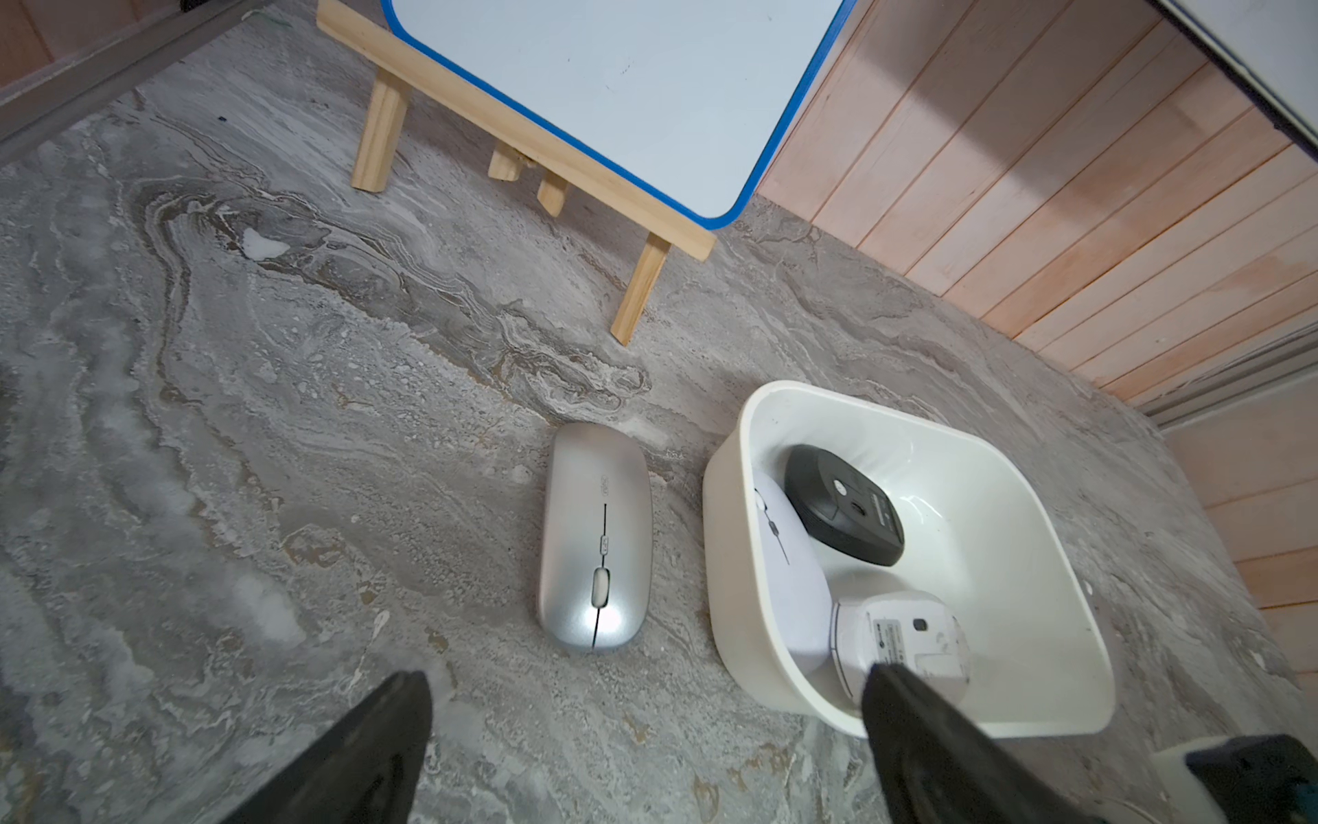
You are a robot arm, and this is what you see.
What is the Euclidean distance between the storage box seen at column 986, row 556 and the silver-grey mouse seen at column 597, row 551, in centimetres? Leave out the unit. 28.6
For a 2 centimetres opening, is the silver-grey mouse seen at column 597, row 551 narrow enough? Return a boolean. false
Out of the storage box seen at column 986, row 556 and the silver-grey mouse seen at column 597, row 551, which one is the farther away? storage box
